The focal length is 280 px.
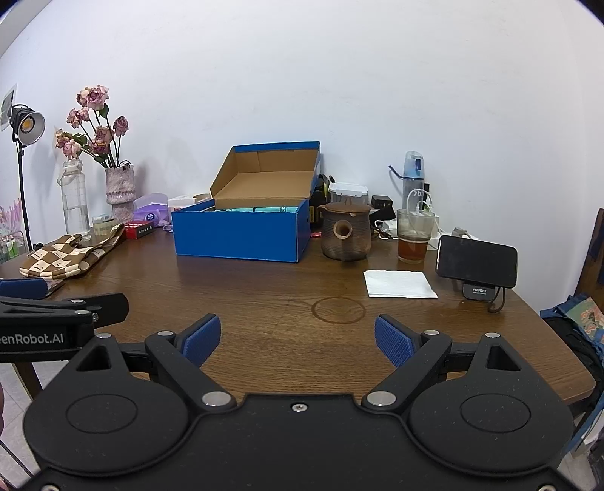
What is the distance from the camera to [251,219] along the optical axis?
544 millimetres

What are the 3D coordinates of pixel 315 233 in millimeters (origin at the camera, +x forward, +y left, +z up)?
(740, -42, 46)

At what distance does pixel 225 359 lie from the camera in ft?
0.93

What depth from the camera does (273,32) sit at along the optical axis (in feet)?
2.43

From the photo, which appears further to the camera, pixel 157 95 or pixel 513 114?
pixel 157 95

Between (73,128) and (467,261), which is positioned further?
(73,128)

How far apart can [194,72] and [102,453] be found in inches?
43.99

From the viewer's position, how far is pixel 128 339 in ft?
0.96

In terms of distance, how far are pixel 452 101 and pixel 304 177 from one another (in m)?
0.56

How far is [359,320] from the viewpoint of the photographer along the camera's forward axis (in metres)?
0.36

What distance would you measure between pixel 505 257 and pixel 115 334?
0.60 m

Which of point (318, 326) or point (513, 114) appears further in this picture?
point (513, 114)

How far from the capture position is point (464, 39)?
619 mm

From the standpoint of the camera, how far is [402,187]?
0.84 m

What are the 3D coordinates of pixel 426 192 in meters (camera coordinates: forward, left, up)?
(0.800, -0.395, 0.182)

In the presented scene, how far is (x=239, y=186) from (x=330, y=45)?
0.56 m

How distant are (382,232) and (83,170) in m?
1.35

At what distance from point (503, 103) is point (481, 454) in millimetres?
1057

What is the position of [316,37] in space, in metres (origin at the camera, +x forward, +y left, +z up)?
(0.728, -0.057, 0.702)

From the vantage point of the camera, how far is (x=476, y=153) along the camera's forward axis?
74.6cm

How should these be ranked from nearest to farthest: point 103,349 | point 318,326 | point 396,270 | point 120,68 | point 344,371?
point 103,349 → point 344,371 → point 318,326 → point 396,270 → point 120,68

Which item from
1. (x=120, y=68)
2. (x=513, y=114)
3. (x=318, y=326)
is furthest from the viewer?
(x=120, y=68)

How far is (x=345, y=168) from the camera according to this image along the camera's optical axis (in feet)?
2.82
